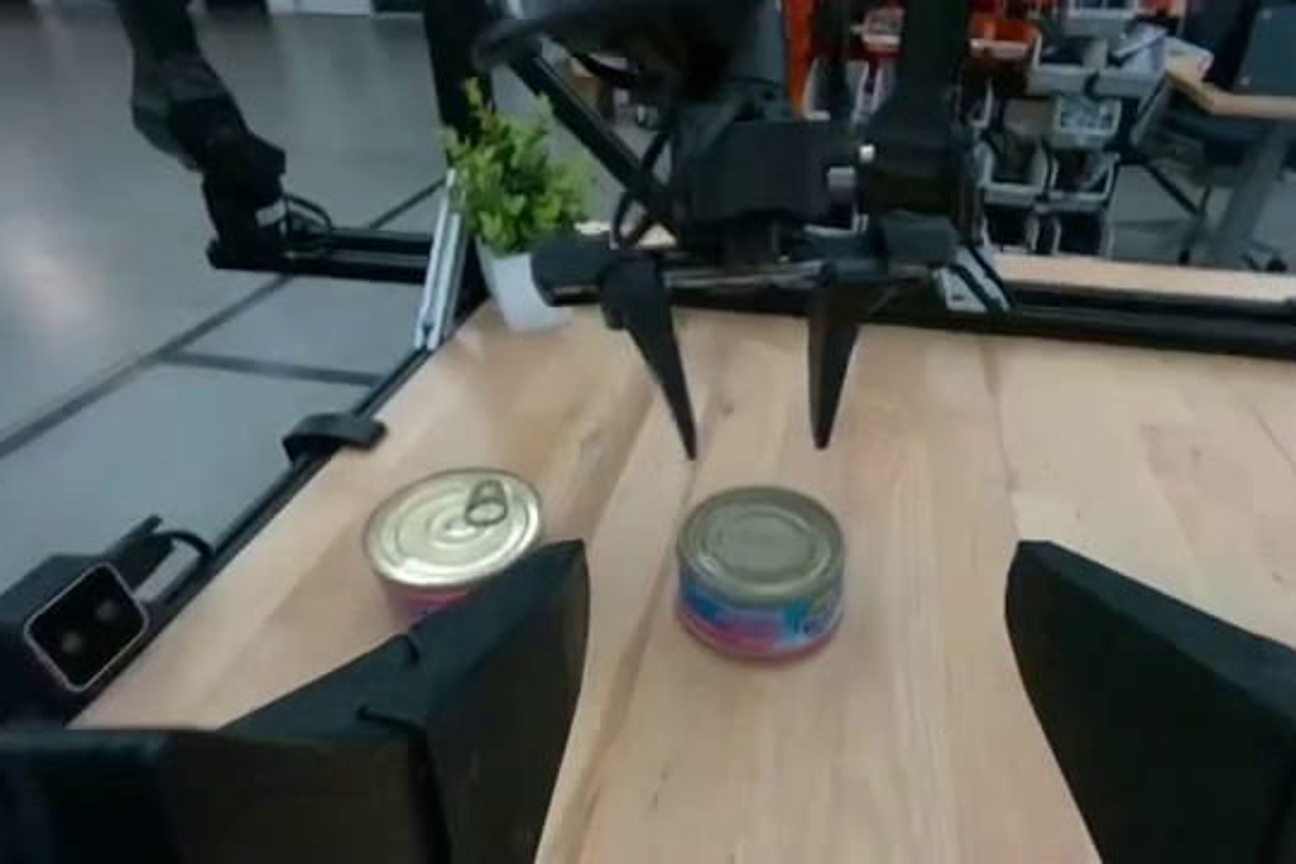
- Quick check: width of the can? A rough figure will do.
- Approx. 8 cm
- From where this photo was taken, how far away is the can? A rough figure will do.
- Approx. 35 cm
